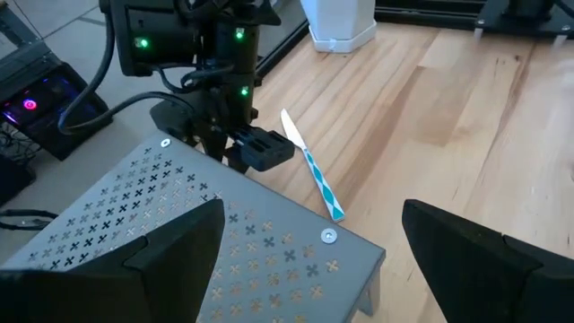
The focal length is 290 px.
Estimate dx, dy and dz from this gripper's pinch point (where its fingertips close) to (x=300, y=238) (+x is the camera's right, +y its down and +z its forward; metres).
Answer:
(-0.003, 0.028, 0.074)

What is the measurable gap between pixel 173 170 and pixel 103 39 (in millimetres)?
3614

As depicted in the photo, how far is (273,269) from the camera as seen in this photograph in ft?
0.572

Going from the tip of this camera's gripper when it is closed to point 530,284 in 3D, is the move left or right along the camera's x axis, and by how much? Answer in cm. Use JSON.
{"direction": "right", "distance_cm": 3.8}

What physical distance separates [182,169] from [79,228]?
8.9cm

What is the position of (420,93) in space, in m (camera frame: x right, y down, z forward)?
(0.196, -0.105, 0.433)

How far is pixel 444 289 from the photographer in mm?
84

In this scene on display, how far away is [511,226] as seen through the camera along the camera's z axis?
0.963 ft

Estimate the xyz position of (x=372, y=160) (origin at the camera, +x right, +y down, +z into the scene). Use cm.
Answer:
(11.0, -0.5, 38.3)

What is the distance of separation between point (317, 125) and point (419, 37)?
26.3 cm

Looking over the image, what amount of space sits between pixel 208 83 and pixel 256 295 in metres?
0.190

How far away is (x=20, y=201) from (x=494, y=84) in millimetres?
2497

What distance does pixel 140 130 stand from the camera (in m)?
2.001

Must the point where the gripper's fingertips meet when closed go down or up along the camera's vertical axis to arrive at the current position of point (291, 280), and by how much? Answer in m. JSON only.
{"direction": "down", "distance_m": 0.049}

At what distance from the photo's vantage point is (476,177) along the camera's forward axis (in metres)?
0.334

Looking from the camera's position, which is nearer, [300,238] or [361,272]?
[361,272]

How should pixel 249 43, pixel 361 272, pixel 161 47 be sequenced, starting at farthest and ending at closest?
pixel 249 43, pixel 161 47, pixel 361 272

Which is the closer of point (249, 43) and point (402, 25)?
point (249, 43)

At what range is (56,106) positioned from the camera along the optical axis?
188.9 cm

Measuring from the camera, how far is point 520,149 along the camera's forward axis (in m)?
0.342

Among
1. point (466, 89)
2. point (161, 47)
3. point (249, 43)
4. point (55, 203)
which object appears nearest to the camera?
point (161, 47)

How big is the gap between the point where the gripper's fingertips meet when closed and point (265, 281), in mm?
84

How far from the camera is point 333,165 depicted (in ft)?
1.289

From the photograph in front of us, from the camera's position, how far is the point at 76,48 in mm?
3048

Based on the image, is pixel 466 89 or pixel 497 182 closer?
pixel 497 182

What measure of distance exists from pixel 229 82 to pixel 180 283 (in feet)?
0.745

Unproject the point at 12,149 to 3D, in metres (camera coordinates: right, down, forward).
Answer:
(-1.978, -0.105, 2.053)
